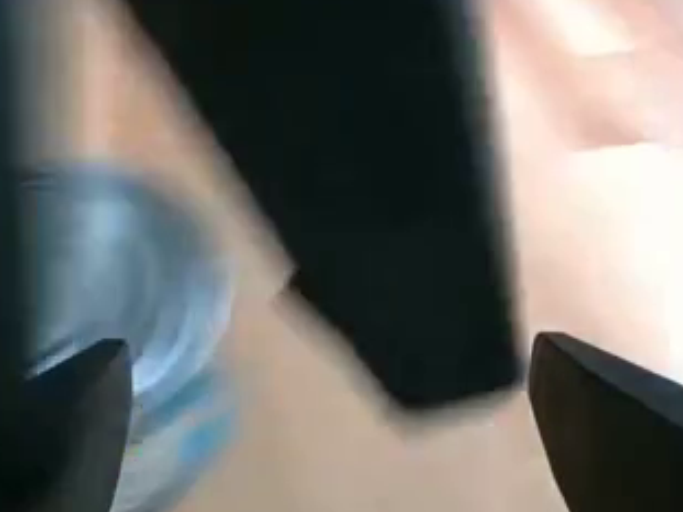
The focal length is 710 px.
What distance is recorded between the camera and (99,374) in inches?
3.52

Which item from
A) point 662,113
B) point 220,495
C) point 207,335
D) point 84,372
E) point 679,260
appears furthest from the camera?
point 662,113

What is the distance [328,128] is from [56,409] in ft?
0.15

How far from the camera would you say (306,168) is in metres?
0.07

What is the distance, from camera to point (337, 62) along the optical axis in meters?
0.06

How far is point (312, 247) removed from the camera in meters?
0.07

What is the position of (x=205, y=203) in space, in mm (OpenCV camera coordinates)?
(-41, -16, 210)

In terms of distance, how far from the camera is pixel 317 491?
0.493 feet

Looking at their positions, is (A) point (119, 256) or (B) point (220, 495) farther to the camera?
(A) point (119, 256)

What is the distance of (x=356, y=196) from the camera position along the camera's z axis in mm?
63

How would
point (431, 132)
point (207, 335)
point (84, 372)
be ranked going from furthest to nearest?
1. point (207, 335)
2. point (84, 372)
3. point (431, 132)

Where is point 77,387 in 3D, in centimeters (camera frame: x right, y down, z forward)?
(-3.2, 1.6, 8.4)

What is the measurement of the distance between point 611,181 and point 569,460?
14.7cm

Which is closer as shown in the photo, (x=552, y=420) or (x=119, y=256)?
(x=552, y=420)

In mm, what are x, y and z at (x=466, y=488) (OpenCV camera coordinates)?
(26, 49, 153)

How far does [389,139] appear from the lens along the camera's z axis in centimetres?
6.1

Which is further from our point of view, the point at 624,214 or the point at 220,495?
the point at 624,214

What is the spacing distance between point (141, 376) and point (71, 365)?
0.246 ft

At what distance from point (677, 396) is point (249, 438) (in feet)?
0.32

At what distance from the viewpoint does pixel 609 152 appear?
237mm

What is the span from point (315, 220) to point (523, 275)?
0.462 feet

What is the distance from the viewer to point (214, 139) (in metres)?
0.07
